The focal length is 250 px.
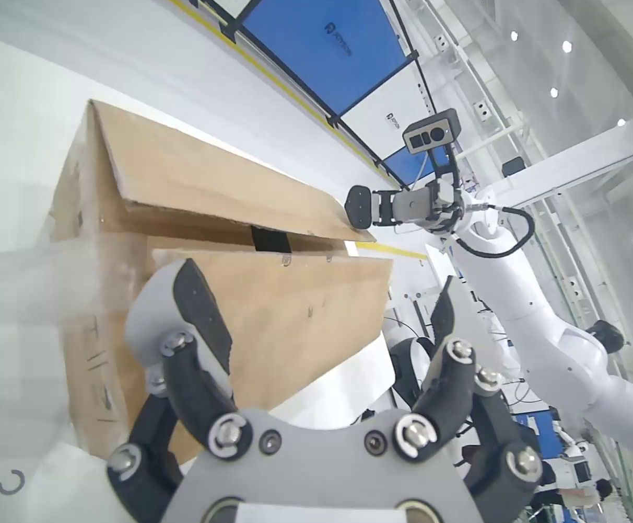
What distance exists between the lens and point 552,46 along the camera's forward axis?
3.708 metres

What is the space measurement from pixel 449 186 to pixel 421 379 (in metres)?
1.724

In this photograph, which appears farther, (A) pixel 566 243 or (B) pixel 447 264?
(A) pixel 566 243

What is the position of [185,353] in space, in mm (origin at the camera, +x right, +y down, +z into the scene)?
(-39, 27, 73)

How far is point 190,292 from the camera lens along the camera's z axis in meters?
0.095

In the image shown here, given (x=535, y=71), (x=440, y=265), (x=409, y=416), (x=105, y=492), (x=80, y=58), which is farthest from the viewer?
(x=535, y=71)

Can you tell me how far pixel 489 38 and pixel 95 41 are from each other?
6.670 m

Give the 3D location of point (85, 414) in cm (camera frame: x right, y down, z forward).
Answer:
(-17.1, 11.2, 17.4)

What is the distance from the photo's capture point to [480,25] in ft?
14.769

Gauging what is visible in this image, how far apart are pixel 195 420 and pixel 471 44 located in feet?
22.948

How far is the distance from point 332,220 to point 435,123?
0.176 m

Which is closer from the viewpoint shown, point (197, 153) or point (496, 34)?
point (197, 153)

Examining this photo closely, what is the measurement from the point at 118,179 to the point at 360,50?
112.86 inches

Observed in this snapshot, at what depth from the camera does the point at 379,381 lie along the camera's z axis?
25.07 inches

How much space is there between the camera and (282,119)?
7.018 ft

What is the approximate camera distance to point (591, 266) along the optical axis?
4506 mm

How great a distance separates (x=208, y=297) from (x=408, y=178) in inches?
195.88

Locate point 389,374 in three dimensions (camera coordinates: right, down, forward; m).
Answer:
(0.207, 0.320, 0.688)

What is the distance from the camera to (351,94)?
8.741ft

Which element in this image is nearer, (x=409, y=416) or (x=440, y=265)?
(x=409, y=416)

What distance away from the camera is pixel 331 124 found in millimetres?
2945

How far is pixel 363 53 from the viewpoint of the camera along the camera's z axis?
225.8 centimetres

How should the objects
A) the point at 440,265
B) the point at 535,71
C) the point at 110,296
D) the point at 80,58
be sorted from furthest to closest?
the point at 535,71 → the point at 440,265 → the point at 80,58 → the point at 110,296
